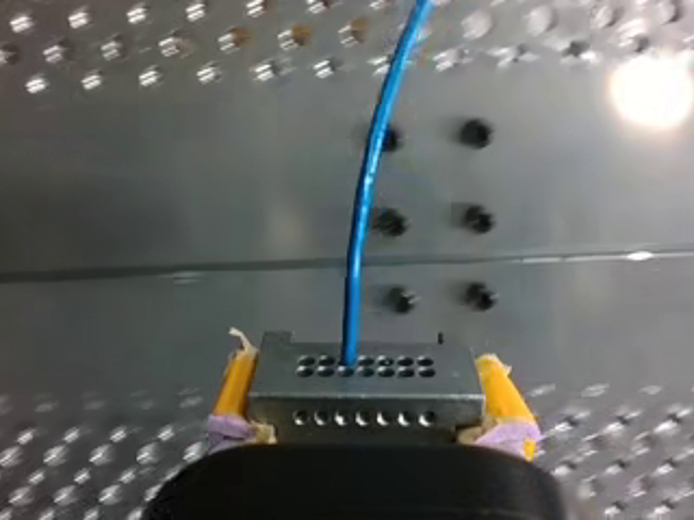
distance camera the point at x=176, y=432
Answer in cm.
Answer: The distance from the camera to the point at x=176, y=432 is 26.7 cm.
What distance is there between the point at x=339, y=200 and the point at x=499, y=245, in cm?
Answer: Measured in 3D, the distance from the point at x=339, y=200 to the point at x=499, y=245 is 6.0 cm.
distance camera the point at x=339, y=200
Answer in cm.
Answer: The estimated depth of the point at x=339, y=200 from the camera is 23.4 cm.
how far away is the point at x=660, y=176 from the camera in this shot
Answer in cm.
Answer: In this image, the depth of the point at x=660, y=176 is roughly 22.3 cm.
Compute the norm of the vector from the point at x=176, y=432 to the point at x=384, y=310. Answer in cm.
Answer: The vector from the point at x=176, y=432 to the point at x=384, y=310 has a length of 10.1 cm.
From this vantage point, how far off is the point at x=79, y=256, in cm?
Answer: Relative to the camera, the point at x=79, y=256 sits at a depth of 24.7 cm.
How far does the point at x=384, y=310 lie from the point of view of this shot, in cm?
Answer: In this image, the depth of the point at x=384, y=310 is roughly 24.5 cm.
